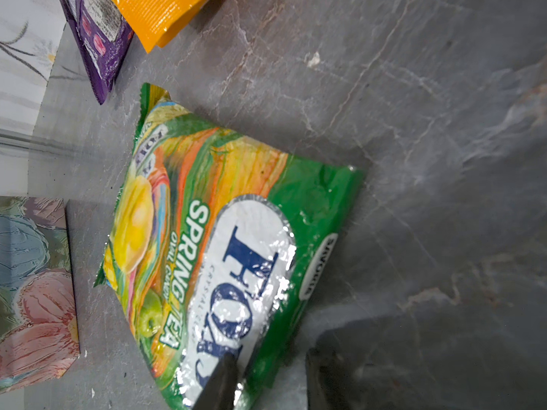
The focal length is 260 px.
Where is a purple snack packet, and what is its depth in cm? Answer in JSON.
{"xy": [101, 29], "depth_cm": 23.0}
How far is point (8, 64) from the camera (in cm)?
53.3
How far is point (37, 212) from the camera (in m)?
0.34
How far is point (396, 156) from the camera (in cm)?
8.2
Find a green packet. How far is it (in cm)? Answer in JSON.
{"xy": [230, 213], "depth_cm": 9.4}
